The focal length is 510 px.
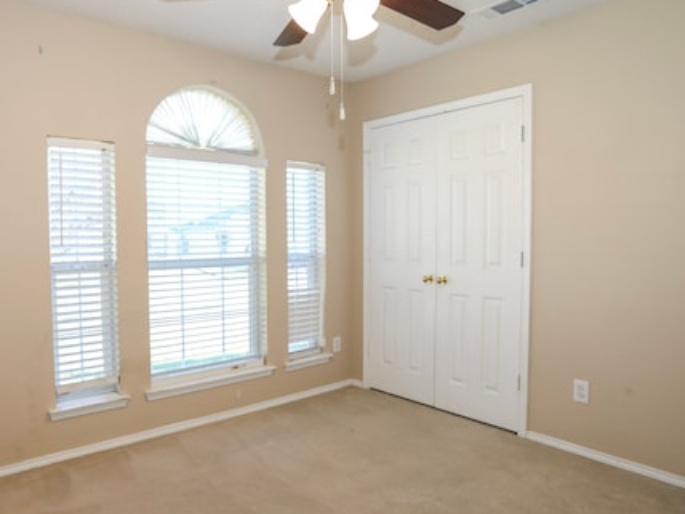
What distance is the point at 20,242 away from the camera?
8.60 ft

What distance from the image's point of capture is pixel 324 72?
13.2 feet

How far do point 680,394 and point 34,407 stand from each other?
11.2 feet

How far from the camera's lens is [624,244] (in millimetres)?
2948

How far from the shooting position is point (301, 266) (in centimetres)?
403

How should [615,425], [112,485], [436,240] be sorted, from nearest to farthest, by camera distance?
[112,485] < [615,425] < [436,240]

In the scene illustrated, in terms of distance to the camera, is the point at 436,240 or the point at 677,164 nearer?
the point at 677,164

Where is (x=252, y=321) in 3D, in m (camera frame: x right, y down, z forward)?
(-0.67, 0.47, 3.72)

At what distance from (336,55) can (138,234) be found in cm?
184

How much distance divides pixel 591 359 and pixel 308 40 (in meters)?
2.58

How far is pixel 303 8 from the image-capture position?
6.10 feet

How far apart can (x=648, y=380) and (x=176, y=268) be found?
2797 mm

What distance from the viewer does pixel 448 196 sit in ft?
12.1

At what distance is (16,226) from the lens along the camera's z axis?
261 centimetres

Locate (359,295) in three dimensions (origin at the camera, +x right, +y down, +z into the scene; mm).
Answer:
(130, 325, 4330)

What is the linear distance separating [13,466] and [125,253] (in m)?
1.32

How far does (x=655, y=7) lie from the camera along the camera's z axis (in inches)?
112

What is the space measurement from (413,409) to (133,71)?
295cm

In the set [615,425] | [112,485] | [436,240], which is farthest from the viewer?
[436,240]

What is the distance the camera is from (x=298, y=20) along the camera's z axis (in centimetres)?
191

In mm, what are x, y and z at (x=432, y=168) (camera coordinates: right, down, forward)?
(632, -624, 3783)

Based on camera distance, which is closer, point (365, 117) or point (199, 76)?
point (199, 76)

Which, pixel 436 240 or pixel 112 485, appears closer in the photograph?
pixel 112 485
